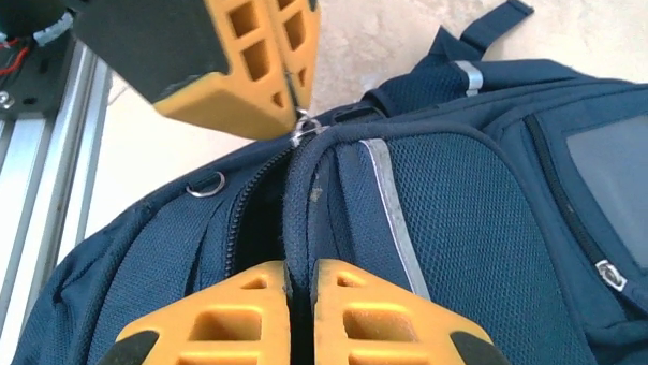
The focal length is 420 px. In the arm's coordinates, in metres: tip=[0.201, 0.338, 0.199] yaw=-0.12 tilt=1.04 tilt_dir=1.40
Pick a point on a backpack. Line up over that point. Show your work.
Backpack: pixel (480, 183)
Going straight down, the gripper lands at: (285, 362)
Offset right in the image ~ 0.058 m
Offset up in the image ~ 0.039 m
Image right, in the arm's axes = (cos(yaw), sin(yaw)) = (cos(-0.12), sin(-0.12)) = (0.993, -0.120)
Image up, in the arm's axes = (-sin(yaw), cos(yaw)) = (0.120, 0.993)
Move = offset right * image right + offset up * image up = 0.058 * (0.993, -0.120) + 0.039 * (0.120, 0.993) = (0.062, 0.032) m
Goal = tip + move = (0.201, 0.338) + (0.062, 0.032) = (0.263, 0.370) m
Length of the move = sqrt(0.062**2 + 0.032**2) = 0.070 m
Lined up before the move (within 0.02 m)? 0.070 >= 0.02, so no
